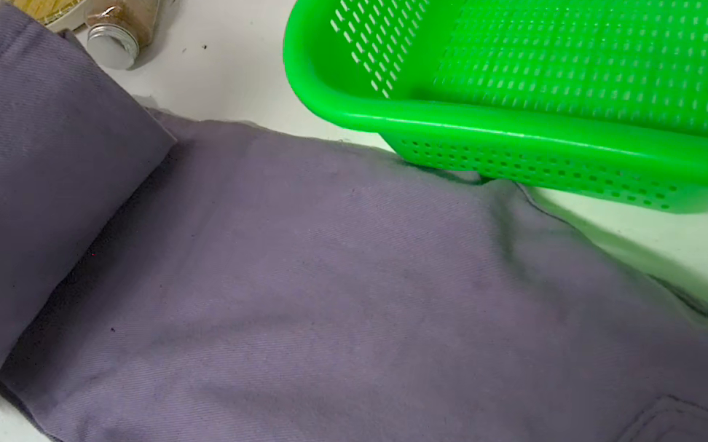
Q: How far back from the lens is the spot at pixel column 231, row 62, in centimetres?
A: 43.3 centimetres or so.
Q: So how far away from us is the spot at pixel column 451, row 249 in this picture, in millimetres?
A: That's 281 millimetres.
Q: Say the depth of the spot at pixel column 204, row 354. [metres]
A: That's 0.307 metres.
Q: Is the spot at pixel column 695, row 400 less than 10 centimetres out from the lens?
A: No
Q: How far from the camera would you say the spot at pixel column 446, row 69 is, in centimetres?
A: 33.9 centimetres, roughly.
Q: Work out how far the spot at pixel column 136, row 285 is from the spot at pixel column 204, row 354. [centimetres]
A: The distance is about 8.2 centimetres.
